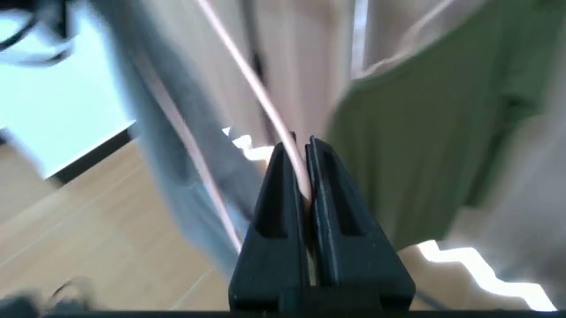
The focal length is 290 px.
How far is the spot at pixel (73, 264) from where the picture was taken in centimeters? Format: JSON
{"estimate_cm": 131}
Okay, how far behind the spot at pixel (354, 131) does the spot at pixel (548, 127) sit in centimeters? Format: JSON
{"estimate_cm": 22}
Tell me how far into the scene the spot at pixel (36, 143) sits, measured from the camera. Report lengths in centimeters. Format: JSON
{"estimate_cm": 152}
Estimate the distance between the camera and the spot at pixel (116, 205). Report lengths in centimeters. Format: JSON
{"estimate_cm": 151}
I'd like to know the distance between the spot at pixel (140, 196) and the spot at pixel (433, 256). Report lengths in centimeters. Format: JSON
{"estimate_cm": 141}
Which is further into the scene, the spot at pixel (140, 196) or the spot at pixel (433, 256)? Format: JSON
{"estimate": "spot at pixel (140, 196)"}
